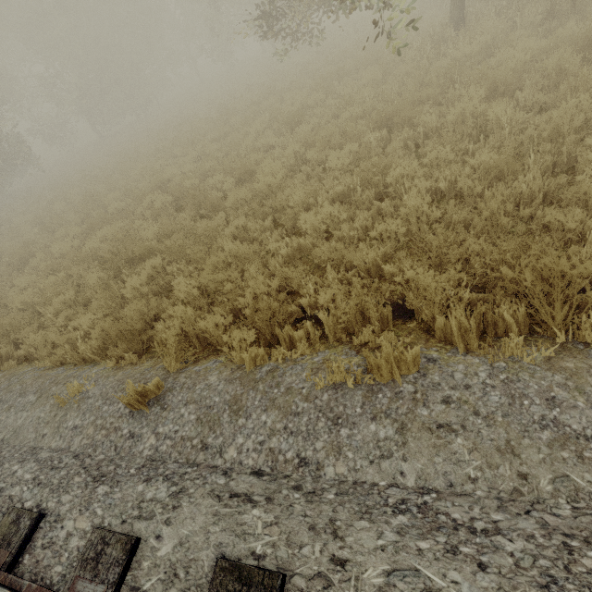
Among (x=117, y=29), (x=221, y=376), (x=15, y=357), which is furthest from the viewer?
(x=117, y=29)

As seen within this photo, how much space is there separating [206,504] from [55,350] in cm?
526

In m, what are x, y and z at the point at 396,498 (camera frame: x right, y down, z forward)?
(0.66, 1.33, 1.95)

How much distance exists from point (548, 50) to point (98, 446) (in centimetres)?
1059

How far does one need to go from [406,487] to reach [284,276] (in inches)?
119

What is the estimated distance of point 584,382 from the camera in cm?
206

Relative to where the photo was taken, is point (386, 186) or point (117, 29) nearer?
point (386, 186)

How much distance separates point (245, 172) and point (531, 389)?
7.66 metres

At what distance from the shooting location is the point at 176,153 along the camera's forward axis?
1352cm

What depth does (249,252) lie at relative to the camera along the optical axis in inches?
195

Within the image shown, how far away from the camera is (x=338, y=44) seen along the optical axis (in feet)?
51.1

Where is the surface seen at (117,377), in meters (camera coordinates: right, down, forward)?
(-2.41, 1.11, 4.00)

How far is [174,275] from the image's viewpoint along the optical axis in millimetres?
6008

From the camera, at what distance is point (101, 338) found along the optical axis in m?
5.22

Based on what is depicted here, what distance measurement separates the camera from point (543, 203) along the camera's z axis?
3934 mm

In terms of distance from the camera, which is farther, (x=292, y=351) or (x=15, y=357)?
(x=15, y=357)

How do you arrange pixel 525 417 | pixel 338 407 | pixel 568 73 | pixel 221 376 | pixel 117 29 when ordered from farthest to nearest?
pixel 117 29 → pixel 568 73 → pixel 221 376 → pixel 338 407 → pixel 525 417

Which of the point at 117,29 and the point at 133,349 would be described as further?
the point at 117,29

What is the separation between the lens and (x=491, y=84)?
598 cm

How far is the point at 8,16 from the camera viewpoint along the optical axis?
23.9 meters

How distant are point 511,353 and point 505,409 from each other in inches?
22.2

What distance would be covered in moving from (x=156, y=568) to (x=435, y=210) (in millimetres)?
4601
